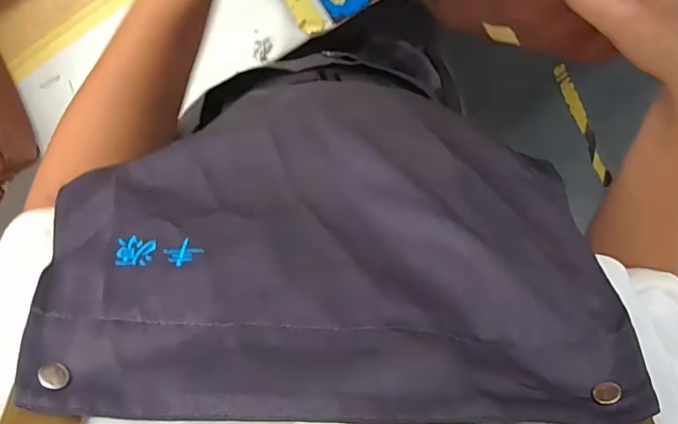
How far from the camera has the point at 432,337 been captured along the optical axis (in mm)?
201

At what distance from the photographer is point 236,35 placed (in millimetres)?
510

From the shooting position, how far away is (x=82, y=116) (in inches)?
12.53

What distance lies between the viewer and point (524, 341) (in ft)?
0.701

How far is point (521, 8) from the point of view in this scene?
35.0 cm

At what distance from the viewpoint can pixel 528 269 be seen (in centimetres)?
23.8

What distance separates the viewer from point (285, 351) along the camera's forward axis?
7.58 inches

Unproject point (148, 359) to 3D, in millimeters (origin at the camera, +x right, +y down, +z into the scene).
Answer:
(-68, 58, 188)

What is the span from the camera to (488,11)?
1.220 ft

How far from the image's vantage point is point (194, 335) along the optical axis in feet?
0.650
